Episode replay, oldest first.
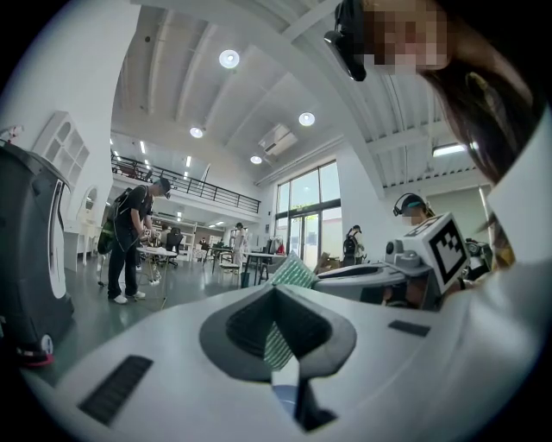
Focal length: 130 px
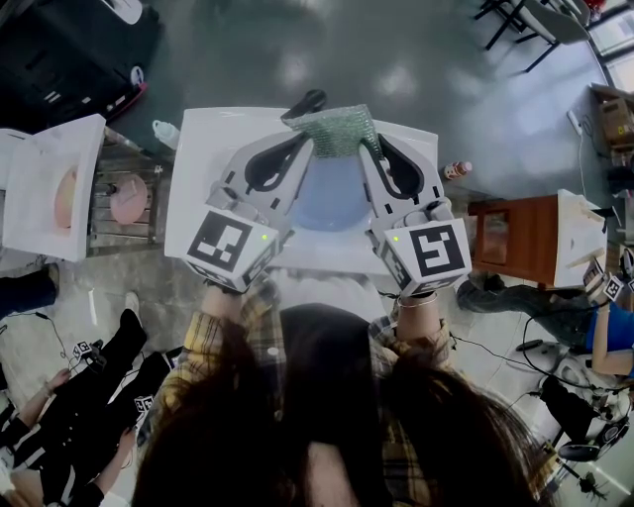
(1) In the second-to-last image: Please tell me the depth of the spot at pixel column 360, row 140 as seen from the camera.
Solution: Around 1.50 metres.
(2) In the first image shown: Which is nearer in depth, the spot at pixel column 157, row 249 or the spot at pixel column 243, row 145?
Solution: The spot at pixel column 157, row 249.
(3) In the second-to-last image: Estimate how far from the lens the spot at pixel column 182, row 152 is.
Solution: Around 4.88 metres.
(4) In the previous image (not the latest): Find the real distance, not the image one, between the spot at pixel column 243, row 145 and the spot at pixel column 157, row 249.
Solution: Around 6.18 metres.
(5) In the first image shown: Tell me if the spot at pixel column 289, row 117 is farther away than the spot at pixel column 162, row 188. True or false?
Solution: True.
